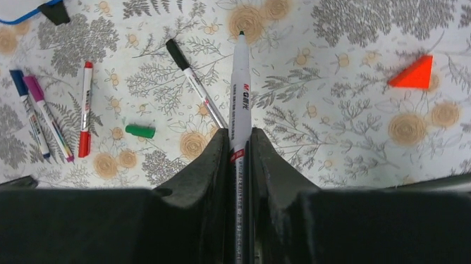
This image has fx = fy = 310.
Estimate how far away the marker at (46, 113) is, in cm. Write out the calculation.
Actual span ≈ 13.9 cm
Edges: (28, 76), (71, 161)
Apparent span = sqrt((71 - 28)^2 + (161 - 76)^2) = 95 px
Depth = focal length * actual span / apparent span = 310 * 13.9 / 95 = 45.4 cm
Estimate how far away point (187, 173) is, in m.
0.091
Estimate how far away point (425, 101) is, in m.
0.332
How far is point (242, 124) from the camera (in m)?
0.135
